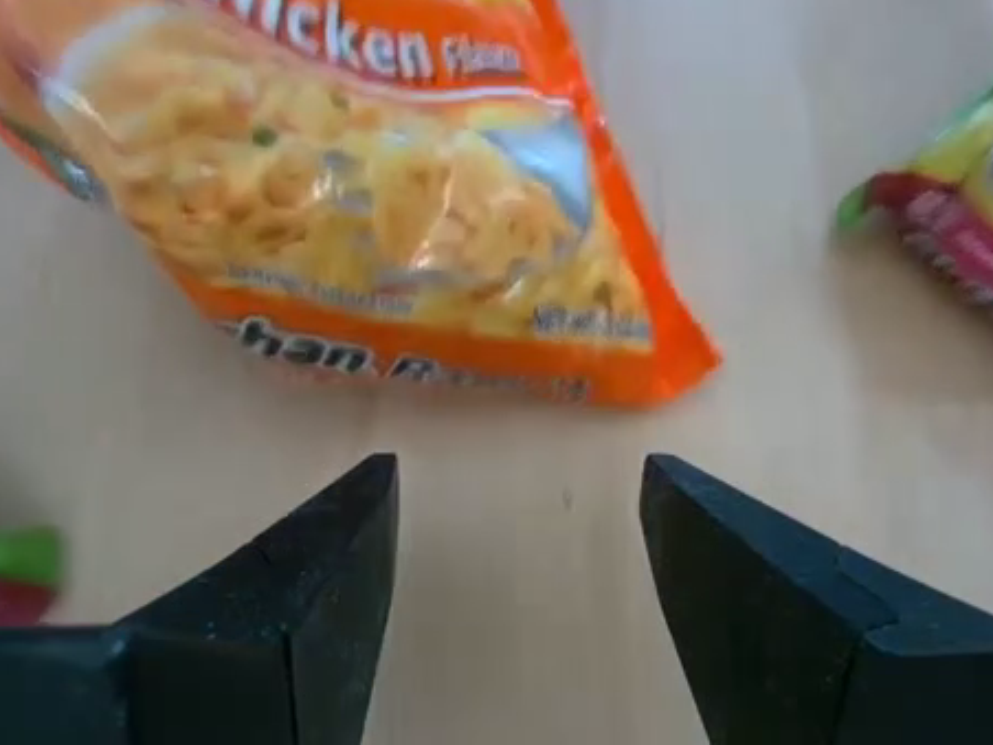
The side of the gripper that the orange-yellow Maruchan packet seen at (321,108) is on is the left.
